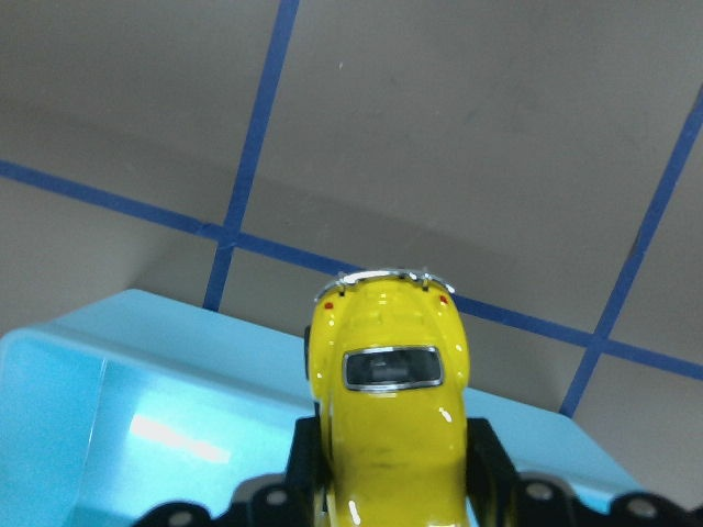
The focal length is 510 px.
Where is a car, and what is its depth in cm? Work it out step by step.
Position in the image: (387, 346)
Edges: (314, 397), (461, 397)
Size in pixels = 461 - 314 = 147 px
Actual size: about 4.0 cm
Depth = focal length * actual size / size in pixels = 510 * 4.0 / 147 = 13.9 cm
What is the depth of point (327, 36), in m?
0.28
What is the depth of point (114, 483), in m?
0.34
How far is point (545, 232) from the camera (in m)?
0.31
